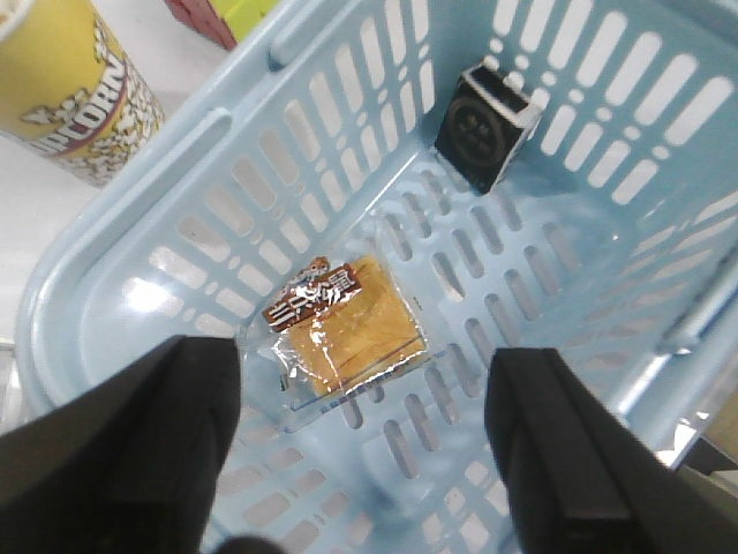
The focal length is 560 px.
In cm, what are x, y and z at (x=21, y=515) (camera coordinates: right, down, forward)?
(-3.8, 2.9, 6.2)

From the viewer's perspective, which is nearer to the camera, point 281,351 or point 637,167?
point 637,167

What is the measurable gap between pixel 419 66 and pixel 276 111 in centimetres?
12.1

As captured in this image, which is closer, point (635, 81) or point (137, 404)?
point (137, 404)

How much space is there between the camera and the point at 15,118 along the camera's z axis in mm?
329

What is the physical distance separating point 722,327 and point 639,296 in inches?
3.01

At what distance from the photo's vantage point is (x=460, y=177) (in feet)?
1.351

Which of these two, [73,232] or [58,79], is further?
[58,79]

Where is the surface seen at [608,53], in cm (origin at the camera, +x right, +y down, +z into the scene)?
(12.2, -10.1, 29.1)

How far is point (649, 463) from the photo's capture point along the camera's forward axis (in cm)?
7.8

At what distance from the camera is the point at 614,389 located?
0.675ft

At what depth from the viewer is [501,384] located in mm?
104

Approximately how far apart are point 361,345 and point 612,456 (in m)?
0.269

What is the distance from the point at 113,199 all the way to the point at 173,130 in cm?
3.8

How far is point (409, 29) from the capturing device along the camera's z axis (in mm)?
333

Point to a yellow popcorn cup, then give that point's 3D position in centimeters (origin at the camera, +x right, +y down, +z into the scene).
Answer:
(69,94), at (-17.6, -9.2, 33.4)

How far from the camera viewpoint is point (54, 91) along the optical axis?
12.82 inches

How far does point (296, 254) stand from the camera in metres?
0.401
